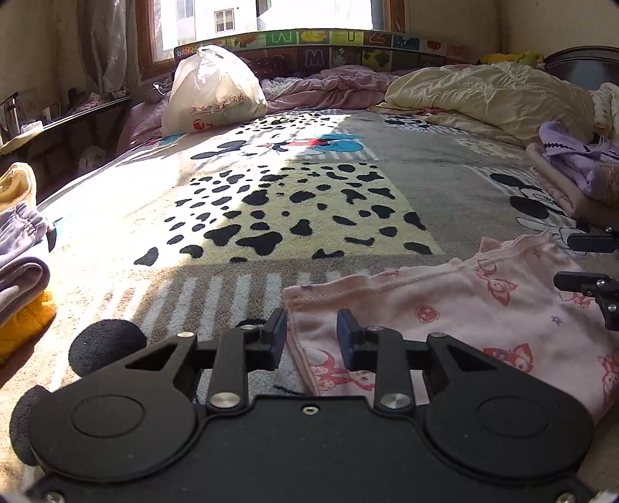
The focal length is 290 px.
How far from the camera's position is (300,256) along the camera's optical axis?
0.814ft

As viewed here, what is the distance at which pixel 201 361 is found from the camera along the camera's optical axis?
8.7cm

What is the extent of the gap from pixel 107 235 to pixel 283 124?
0.643 metres

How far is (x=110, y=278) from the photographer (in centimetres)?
23.3

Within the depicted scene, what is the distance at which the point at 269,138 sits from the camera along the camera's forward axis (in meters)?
0.645

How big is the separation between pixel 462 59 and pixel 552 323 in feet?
5.852

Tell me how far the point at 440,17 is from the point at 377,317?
1852mm

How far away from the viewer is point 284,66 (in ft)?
4.356

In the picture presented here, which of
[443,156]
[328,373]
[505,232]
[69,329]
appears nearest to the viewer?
[328,373]

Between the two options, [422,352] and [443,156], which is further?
[443,156]

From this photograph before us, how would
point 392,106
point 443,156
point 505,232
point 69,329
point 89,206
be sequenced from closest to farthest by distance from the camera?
point 69,329 → point 505,232 → point 89,206 → point 443,156 → point 392,106

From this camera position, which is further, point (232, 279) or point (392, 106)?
point (392, 106)

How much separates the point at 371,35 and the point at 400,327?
5.280 ft

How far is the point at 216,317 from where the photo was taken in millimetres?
194

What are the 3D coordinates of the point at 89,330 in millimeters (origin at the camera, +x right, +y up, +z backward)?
(-180, -66, -177)

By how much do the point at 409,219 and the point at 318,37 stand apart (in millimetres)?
1422

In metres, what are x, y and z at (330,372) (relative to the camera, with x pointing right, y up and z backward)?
(0.011, -0.068, -0.149)

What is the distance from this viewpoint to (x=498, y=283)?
0.198 m

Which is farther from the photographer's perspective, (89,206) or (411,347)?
(89,206)

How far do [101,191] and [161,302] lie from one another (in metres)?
0.437

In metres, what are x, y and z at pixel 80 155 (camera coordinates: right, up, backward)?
(-1.575, 0.639, -1.417)

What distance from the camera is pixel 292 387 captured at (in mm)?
148

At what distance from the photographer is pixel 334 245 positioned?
0.259 m
